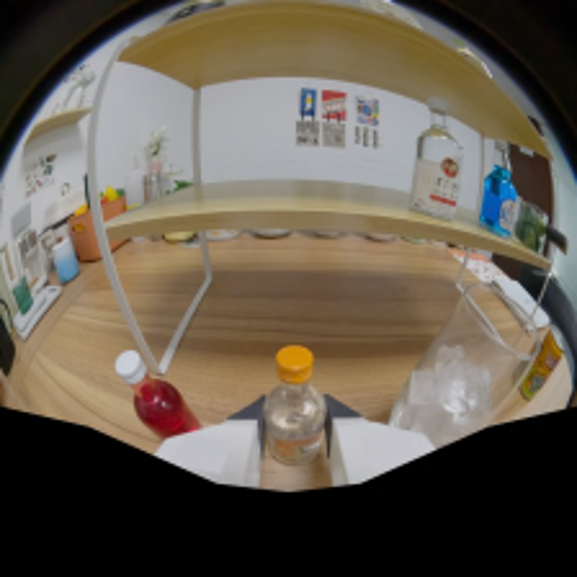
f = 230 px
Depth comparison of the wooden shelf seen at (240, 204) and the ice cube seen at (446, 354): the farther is the wooden shelf.
